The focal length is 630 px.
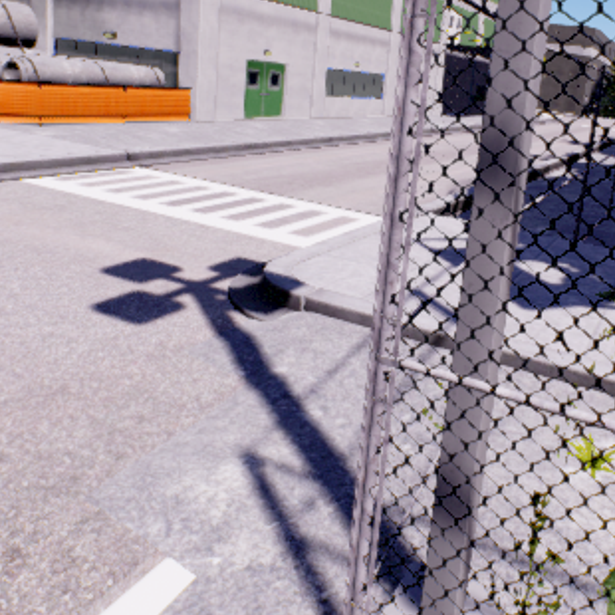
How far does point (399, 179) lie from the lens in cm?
246

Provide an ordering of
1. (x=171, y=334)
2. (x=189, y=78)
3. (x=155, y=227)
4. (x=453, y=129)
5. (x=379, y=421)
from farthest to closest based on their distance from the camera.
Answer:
(x=453, y=129)
(x=189, y=78)
(x=155, y=227)
(x=171, y=334)
(x=379, y=421)

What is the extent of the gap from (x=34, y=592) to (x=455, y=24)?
4690 cm

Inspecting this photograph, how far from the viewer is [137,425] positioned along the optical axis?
5.30 m

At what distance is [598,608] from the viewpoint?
3.47 metres

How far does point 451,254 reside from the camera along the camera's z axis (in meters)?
9.16

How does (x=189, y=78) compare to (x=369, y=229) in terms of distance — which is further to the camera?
(x=189, y=78)

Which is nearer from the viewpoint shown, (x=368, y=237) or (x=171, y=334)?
(x=171, y=334)

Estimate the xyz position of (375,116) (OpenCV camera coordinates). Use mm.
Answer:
(4126, -11464, 36543)

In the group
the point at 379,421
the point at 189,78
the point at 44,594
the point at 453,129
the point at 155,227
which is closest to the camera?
the point at 379,421

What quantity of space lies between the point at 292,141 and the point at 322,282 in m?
14.2

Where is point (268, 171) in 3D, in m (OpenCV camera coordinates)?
(-0.90, -3.52, 16.28)

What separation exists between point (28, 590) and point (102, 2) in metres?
26.8

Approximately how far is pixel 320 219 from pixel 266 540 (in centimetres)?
837

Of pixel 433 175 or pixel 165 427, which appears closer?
pixel 165 427

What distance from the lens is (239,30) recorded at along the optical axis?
25308 millimetres

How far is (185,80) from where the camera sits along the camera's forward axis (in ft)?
80.0

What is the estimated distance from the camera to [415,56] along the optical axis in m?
2.28

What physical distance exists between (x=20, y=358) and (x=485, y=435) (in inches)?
183

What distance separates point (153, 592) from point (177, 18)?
24.1 metres

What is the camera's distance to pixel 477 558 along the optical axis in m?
3.82

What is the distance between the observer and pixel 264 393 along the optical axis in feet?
18.4

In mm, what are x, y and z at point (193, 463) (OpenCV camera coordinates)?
(-704, 998, 4723)
